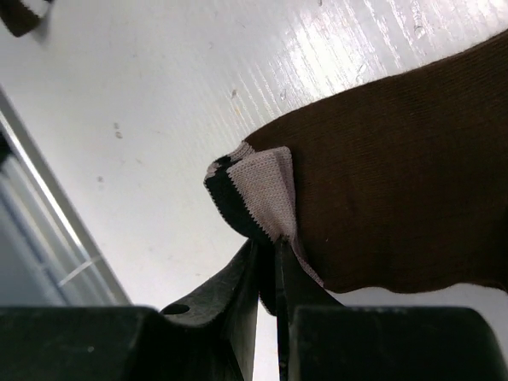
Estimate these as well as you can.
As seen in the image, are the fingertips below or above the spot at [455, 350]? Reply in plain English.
The fingertips appear above the spot at [455, 350] in the image.
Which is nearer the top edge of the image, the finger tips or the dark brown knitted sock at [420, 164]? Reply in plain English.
The dark brown knitted sock at [420, 164] is closer to the top edge than the finger tips.
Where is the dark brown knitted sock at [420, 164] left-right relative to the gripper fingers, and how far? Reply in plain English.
The arm's lateral step to align the jaws with the dark brown knitted sock at [420, 164] is 5.4 cm right.
